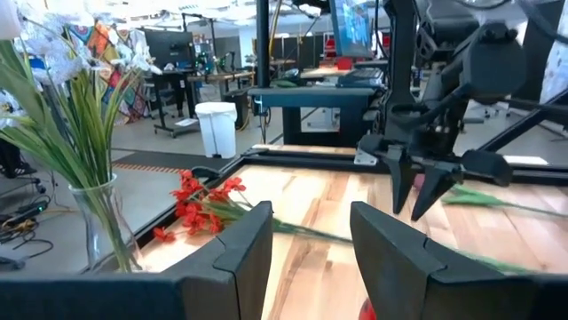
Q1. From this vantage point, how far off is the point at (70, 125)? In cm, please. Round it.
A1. 27

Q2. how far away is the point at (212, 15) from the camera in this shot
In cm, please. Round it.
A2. 479

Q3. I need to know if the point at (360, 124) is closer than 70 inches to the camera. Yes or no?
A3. yes

